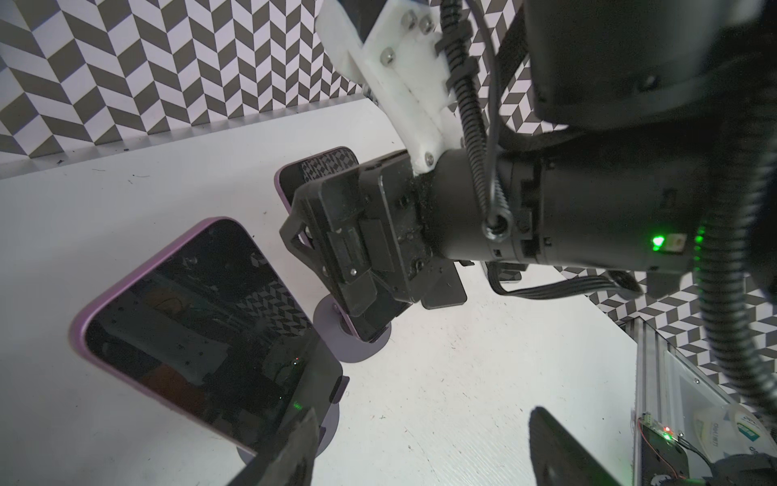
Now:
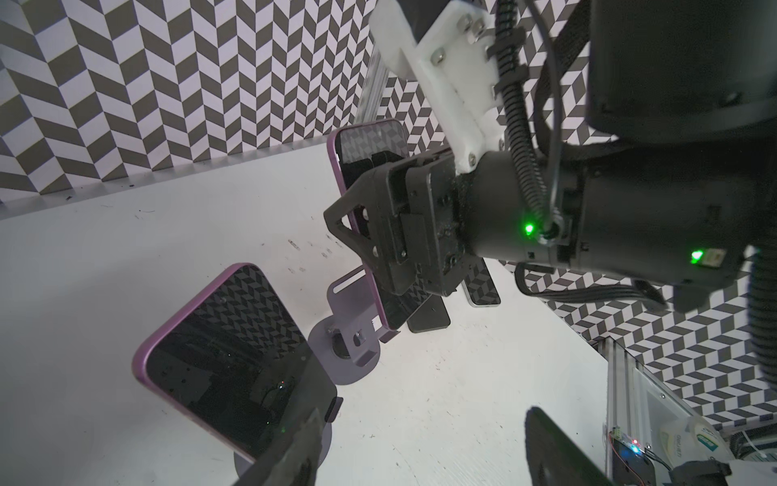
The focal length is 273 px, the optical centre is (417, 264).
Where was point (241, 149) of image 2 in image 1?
[242, 113]
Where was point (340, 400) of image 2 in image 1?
[346, 379]
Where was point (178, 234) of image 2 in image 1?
[174, 201]
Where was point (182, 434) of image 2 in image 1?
hidden
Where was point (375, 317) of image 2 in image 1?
hidden
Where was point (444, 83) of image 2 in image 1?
moved
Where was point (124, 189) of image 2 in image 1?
[117, 153]
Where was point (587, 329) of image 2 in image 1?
[614, 308]
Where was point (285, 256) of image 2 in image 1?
hidden
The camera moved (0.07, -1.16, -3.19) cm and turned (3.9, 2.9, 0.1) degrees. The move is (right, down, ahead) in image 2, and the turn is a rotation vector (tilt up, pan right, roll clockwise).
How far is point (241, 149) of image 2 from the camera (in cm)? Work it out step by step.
Same point in image 1: (242, 113)
Lens distortion: small, but non-square pixels can throw off triangulation
Depth: about 45.2 cm
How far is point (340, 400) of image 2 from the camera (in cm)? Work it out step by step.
Same point in image 1: (346, 379)
Lens distortion: small, but non-square pixels can throw off triangulation
Depth: about 24.1 cm
